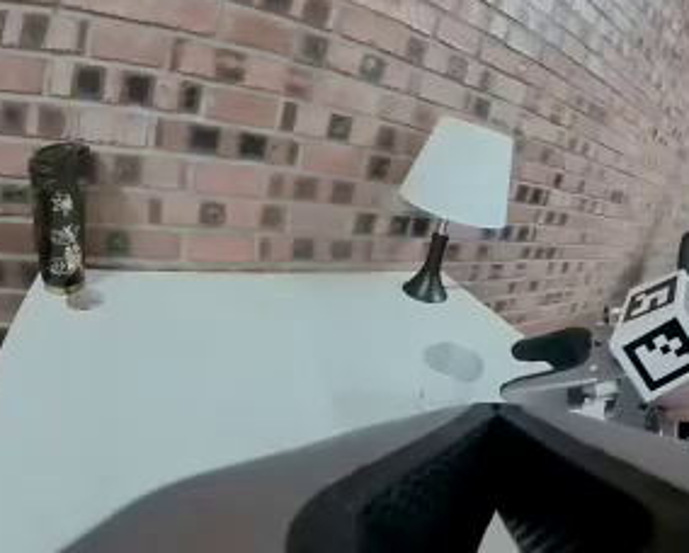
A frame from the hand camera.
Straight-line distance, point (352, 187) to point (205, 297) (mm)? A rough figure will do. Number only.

328

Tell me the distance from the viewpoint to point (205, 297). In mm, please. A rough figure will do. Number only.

623

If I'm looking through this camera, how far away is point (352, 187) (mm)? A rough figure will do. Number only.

720

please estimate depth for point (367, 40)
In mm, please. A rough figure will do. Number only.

589

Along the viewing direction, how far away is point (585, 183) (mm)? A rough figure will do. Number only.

982

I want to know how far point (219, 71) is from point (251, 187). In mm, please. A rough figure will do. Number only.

196

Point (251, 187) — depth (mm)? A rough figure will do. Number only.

657

